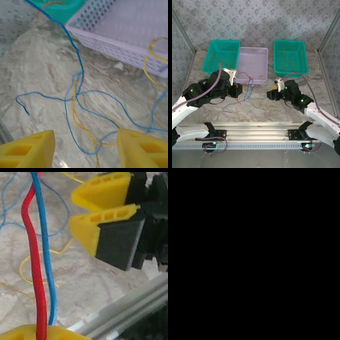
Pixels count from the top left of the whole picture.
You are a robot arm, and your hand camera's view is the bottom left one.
the surface at <13, 216> camera range (inches) = 17.4
depth reading for the surface at <66, 274> (inches) = 18.8
camera proximity the surface at <163, 306> vs the surface at <75, 233> = surface at <75, 233>
the surface at <98, 268> depth (inches) = 20.4
the surface at <129, 299> distance from lens (inches) = 21.6
